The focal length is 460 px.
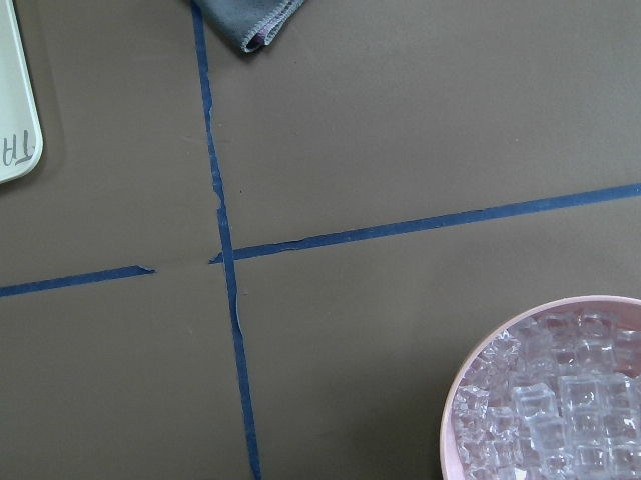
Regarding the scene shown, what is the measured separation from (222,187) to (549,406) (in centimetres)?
32.6

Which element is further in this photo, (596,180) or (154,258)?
(154,258)

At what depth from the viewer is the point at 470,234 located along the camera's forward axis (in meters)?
0.400

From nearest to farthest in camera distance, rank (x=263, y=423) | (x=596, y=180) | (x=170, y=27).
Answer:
(x=596, y=180), (x=263, y=423), (x=170, y=27)

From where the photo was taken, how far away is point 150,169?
0.450 m

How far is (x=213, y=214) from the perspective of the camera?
43.8 cm

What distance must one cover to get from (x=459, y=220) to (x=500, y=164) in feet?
0.194

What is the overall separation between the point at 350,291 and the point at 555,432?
0.189m

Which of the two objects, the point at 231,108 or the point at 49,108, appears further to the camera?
the point at 49,108

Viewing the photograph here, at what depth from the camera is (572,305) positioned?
30.5 centimetres

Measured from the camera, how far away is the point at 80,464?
0.450 meters

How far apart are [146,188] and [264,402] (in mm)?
233

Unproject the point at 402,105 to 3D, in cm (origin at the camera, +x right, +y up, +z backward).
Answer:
(7.2, 11.9, -41.4)

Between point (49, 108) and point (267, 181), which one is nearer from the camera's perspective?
point (267, 181)

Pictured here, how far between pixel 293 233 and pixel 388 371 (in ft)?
0.488

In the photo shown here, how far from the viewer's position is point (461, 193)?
0.403 m

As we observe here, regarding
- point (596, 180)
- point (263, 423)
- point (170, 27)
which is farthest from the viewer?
point (170, 27)

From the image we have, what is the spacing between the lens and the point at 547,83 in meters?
0.395

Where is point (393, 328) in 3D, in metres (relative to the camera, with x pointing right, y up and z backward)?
(0.063, -0.079, -0.408)

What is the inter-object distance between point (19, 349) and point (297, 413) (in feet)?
0.954

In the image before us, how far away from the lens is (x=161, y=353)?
0.441 m

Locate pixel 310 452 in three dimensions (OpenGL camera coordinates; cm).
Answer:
(-1.0, -19.2, -41.5)

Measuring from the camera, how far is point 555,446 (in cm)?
33.3
